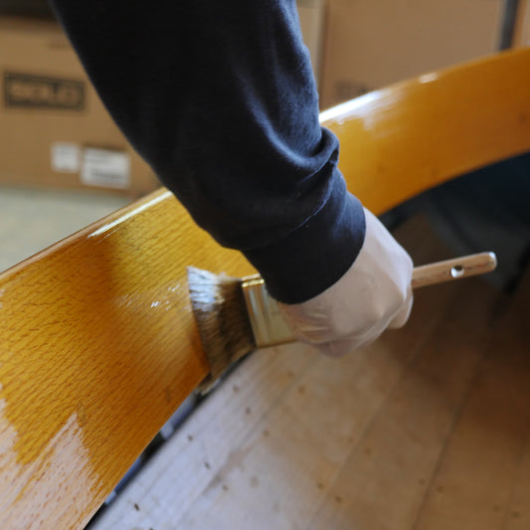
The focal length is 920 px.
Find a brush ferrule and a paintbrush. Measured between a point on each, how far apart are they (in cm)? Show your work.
Brush ferrule: at (265, 314), depth ≈ 76.5 cm
Paintbrush: at (263, 318), depth ≈ 76.8 cm
Gap across the image ≈ 0.4 cm
Depth gap = 76.8 - 76.5 = 0.3 cm
Straight-line distance = √(gap across the image² + depth gap²) = √(0.4² + 0.3²) = 0.5 cm
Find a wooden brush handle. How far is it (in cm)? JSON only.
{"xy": [453, 268], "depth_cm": 73.5}
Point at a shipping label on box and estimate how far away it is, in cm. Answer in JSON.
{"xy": [105, 168], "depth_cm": 177.9}
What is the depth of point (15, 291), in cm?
57.8
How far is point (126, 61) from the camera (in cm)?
54.3
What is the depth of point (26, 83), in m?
1.74
